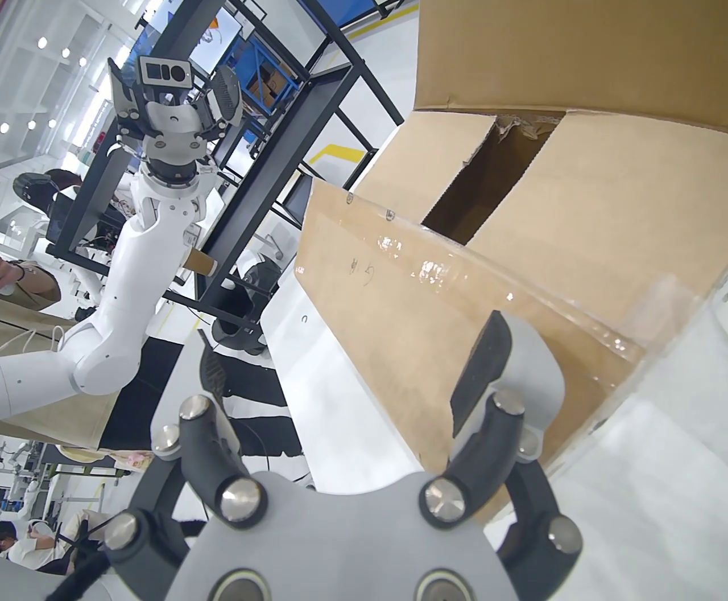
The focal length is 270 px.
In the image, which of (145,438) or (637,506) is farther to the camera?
(145,438)

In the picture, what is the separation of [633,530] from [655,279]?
213mm

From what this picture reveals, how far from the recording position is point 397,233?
0.621ft

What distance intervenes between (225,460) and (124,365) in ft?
1.890

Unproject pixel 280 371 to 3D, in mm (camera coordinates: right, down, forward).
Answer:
(-156, 146, 562)

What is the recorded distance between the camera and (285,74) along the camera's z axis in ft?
9.121

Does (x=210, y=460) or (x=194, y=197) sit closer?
(x=210, y=460)

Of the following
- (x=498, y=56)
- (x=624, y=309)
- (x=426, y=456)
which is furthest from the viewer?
(x=498, y=56)

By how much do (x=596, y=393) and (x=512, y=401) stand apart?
0.144 feet

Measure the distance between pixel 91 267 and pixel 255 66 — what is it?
3086 millimetres

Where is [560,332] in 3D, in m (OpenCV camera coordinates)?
(0.079, 0.012, 0.105)

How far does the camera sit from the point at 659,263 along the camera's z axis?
0.116m

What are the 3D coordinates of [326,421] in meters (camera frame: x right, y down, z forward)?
(-0.050, 0.193, 0.441)

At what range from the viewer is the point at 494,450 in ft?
0.215

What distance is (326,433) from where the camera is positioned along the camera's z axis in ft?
1.414

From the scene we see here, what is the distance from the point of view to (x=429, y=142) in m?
0.265

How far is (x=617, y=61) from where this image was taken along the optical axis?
0.139 metres

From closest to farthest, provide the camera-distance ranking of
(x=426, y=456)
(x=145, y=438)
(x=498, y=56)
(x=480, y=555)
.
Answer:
1. (x=480, y=555)
2. (x=426, y=456)
3. (x=498, y=56)
4. (x=145, y=438)

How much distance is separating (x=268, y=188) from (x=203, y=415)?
75.5 centimetres

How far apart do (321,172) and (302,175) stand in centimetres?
14.7

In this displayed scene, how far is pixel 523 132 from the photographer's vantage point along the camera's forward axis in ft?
0.689

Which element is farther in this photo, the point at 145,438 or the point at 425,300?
the point at 145,438

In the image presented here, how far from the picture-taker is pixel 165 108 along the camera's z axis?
29.6 cm
